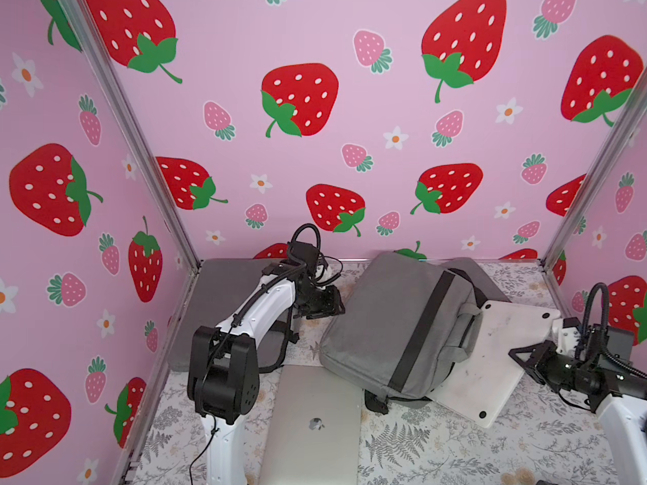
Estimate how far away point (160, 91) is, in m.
0.849
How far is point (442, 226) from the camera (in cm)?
116.6
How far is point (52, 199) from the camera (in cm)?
68.6
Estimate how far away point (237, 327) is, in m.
0.574
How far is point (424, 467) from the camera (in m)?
0.833
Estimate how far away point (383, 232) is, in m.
1.187
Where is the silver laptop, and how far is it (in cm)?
(312, 444), 87.2 cm
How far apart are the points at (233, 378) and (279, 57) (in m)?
0.700
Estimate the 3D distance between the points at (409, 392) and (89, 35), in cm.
100.7
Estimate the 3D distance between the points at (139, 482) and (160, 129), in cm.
83.8
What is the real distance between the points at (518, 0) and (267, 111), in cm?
57.6
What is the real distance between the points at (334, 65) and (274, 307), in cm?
56.7
